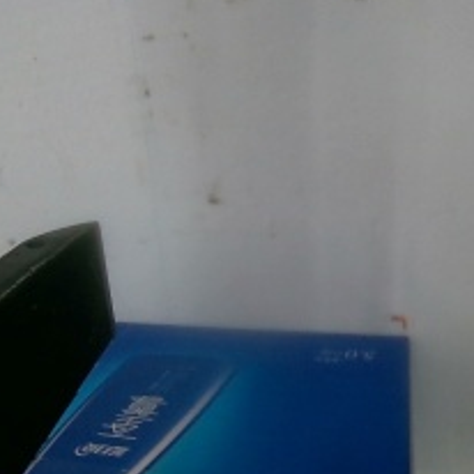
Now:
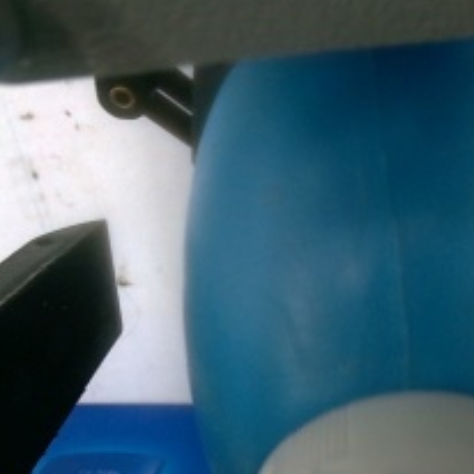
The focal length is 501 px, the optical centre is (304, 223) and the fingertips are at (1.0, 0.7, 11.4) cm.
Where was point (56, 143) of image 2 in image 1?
[170, 63]
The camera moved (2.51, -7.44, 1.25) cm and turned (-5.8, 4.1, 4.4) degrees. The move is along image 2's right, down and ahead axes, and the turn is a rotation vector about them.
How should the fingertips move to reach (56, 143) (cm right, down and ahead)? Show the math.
In image 1: (170, 63)
Lens distortion: small
Without the rotation = (170, 63) rotated by (5.8, -4.1, -4.4) degrees = (110, 14)
Disparity in y = 14 − 143 = -129 px
Pixels from centre = 14 − 223 = -209 px
Depth = (focal length × move down − pixels from centre × move ahead) ÷ disparity = (501 × (-7.44) − (-209) × 1.25) ÷ (-129) = (-3727.44 − (-261.25)) ÷ (-129) = -3466.19 ÷ (-129) = 26.9 cm
Right of the camera = (x − centre x) × depth ÷ focal length = (56 − 304) × 26.9 ÷ 501 = -13.3 cm
Down from the camera = (y − centre y) × depth ÷ focal length = (143 − 223) × 26.9 ÷ 501 = -4.3 cm
Offset = (right, down, depth) − fingertips = (-13.3, -4.3, 26.9) − (1.0, 0.7, 11.4) = (-14.3, -5.0, 15.5) cm
Between the fingers? no
